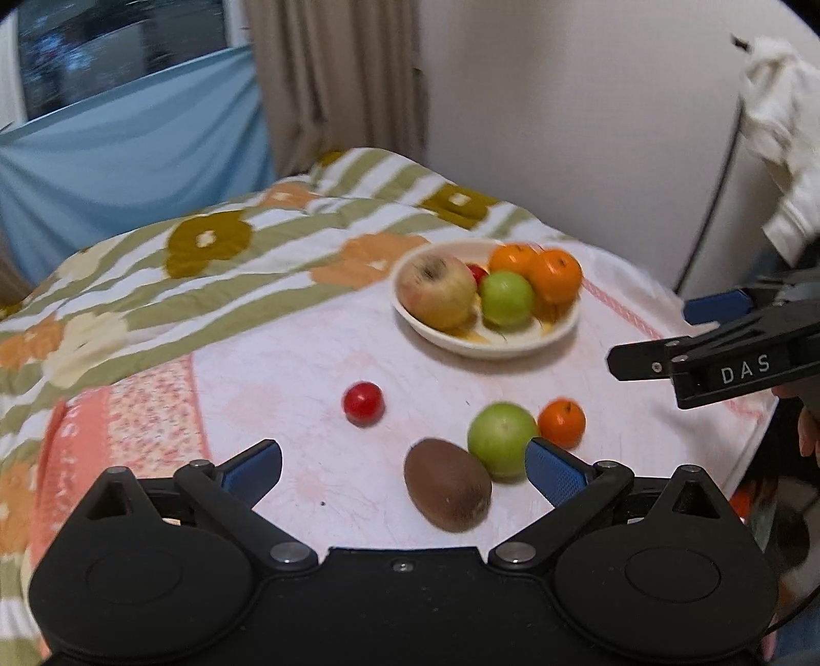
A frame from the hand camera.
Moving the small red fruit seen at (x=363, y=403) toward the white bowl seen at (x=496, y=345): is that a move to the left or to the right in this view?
right

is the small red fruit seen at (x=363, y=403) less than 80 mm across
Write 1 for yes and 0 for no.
1

